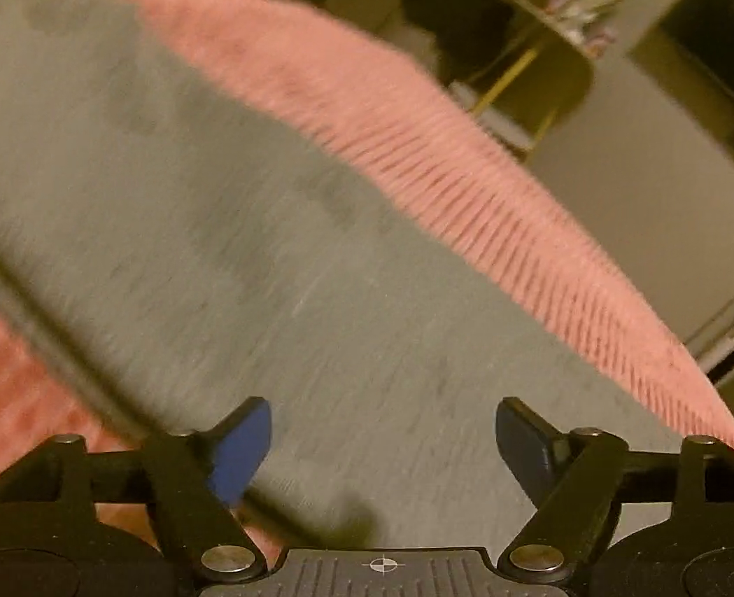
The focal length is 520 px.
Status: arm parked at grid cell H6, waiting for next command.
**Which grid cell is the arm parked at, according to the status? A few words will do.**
Grid cell H6

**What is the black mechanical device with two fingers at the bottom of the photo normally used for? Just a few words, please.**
Gripping and picking up objects

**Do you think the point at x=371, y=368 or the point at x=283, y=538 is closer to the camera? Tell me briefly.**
The point at x=283, y=538.

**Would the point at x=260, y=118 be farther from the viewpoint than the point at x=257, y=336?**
Yes

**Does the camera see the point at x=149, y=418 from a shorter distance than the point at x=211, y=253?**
Yes

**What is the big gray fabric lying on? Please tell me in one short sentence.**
The gray fabric is lying on a pink, ribbed surface.

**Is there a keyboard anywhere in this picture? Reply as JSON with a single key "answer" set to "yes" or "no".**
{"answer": "no"}

